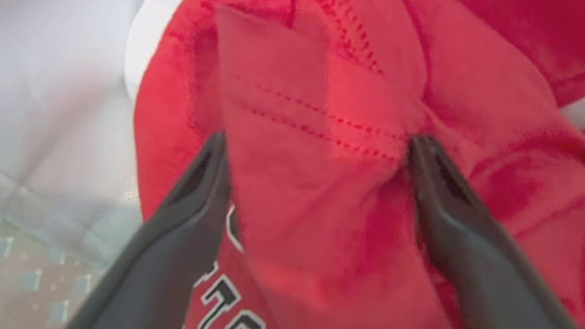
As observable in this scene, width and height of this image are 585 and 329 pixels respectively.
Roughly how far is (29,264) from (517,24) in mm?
151

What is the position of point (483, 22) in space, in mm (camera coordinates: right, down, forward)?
(56, -41, 119)

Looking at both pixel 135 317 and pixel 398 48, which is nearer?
pixel 135 317

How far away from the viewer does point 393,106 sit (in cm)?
10.4

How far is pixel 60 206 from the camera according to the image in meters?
0.134

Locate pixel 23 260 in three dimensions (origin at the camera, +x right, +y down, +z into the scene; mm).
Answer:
(-72, 26, 120)

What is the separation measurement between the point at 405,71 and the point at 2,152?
0.105 meters

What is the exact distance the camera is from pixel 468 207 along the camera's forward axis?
8.4 centimetres

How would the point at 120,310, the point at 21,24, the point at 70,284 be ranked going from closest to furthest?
1. the point at 120,310
2. the point at 21,24
3. the point at 70,284

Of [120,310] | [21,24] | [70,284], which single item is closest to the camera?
[120,310]

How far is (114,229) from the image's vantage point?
0.148 meters

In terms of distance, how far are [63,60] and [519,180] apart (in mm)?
125

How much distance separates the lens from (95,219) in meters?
0.145

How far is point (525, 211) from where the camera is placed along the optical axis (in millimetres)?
105

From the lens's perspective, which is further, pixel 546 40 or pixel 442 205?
pixel 546 40

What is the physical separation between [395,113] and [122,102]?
8.9cm

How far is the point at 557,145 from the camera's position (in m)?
0.114

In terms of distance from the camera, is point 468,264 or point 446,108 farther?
point 446,108

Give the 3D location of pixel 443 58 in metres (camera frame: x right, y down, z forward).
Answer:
(0.041, -0.028, 0.111)

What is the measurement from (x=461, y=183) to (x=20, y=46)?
107mm

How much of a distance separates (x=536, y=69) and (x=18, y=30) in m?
0.136

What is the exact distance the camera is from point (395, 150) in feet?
0.330

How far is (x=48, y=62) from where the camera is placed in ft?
0.367
